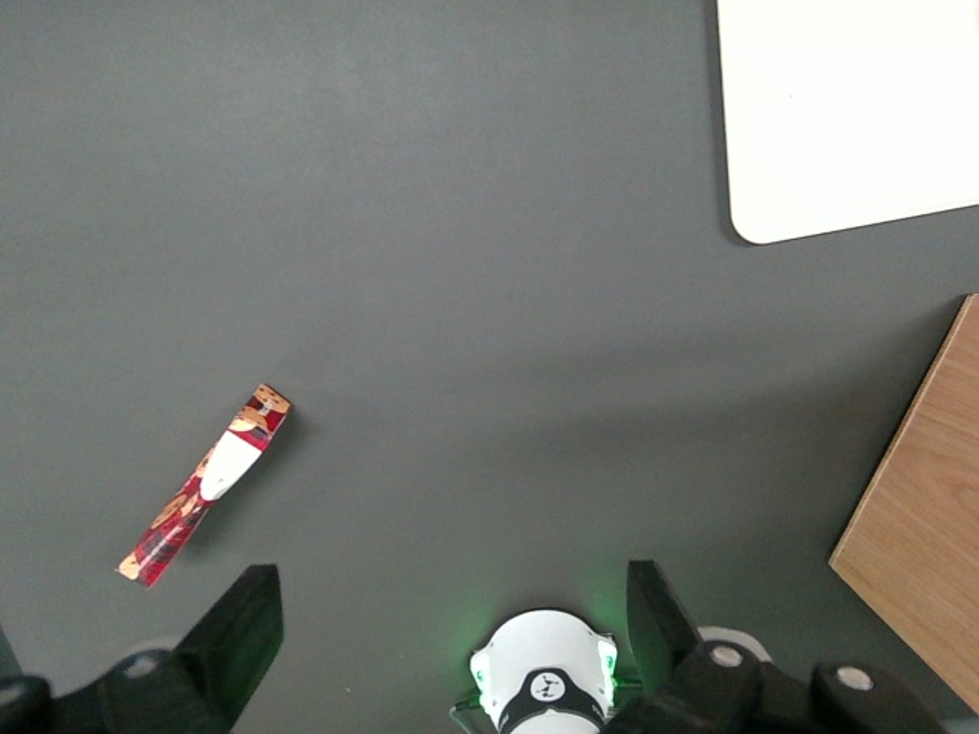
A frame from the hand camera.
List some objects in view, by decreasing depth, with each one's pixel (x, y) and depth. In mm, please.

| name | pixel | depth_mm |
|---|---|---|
| brown wooden board | [909, 548] | 626 |
| red snack packet | [256, 424] | 596 |
| white board | [839, 113] | 576 |

